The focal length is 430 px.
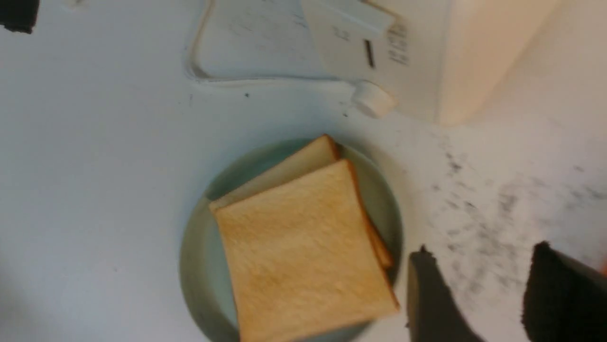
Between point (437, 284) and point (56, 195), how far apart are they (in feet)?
1.542

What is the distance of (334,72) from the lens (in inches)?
13.43

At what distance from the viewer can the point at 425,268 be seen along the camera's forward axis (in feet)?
0.328

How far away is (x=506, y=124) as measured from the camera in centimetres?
32.7

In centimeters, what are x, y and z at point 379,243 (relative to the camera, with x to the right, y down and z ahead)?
(4.7, 4.6, 30.4)

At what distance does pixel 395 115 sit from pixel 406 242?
0.106 metres

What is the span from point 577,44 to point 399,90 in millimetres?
149

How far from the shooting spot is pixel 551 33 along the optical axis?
1.098ft

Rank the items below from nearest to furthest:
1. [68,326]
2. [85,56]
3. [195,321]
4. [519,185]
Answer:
1. [519,185]
2. [195,321]
3. [68,326]
4. [85,56]

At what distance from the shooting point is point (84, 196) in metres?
0.445

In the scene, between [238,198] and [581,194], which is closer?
[581,194]

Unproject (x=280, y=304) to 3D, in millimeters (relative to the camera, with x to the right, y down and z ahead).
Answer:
(-23, 90, 307)

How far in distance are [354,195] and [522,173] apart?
125 mm

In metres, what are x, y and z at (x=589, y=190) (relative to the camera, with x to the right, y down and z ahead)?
(0.190, 0.008, 0.297)

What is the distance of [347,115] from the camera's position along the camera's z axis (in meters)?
0.374

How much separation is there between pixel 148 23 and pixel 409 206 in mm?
369

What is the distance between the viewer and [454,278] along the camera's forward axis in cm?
31.1

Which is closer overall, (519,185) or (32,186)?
(519,185)

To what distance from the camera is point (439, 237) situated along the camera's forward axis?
0.321m

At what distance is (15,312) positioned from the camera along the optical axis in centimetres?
42.7

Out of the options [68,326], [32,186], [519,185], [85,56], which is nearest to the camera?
[519,185]

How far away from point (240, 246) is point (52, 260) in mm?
233

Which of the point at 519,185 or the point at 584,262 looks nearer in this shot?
the point at 584,262
